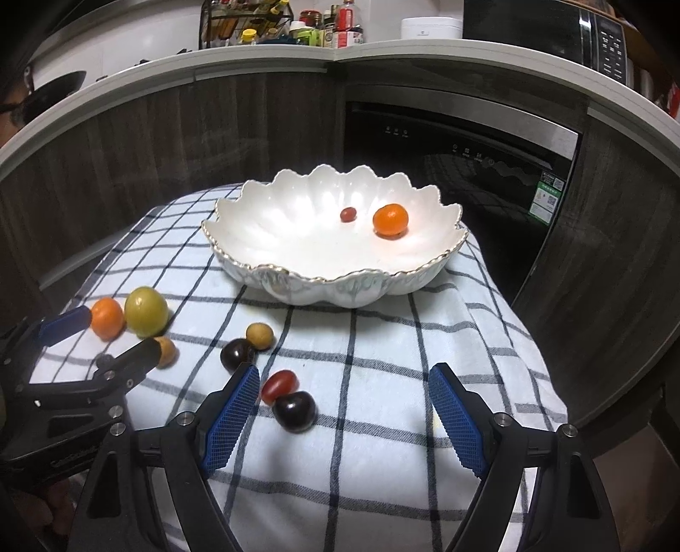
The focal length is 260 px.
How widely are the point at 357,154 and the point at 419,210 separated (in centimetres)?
44.4

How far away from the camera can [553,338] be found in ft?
1.29

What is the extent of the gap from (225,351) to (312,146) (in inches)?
27.07

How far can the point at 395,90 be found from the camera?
1.493ft

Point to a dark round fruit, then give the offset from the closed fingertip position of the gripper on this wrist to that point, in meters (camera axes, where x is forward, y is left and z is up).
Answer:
[295,411], offset (0.019, 0.031, -0.037)

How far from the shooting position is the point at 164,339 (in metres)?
0.18

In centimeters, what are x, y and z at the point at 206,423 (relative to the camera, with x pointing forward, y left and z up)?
(6.9, 4.5, -4.3)

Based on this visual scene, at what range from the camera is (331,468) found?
0.449 feet

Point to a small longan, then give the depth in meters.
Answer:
(259,335), 0.197 meters

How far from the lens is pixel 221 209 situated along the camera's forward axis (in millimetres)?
277

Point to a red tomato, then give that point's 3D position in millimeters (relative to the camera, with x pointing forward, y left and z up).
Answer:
[279,385], at (168, 44, -64)

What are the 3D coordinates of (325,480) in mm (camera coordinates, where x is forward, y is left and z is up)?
(130, 11, -116)

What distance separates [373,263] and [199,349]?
7.87 inches

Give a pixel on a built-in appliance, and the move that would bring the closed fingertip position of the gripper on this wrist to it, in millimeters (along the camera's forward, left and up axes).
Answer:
(467, 148), offset (276, -237, 313)

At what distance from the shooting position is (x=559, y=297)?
0.36 meters

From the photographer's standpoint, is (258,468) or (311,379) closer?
(258,468)

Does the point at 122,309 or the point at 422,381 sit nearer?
the point at 422,381

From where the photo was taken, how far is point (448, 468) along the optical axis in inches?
5.14

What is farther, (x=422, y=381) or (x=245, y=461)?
(x=422, y=381)

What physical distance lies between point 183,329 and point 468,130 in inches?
21.66

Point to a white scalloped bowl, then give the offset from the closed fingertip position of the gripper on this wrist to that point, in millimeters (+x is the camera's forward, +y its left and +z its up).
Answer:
[272, 271], offset (42, 49, 50)

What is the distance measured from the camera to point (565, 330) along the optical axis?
1.189ft
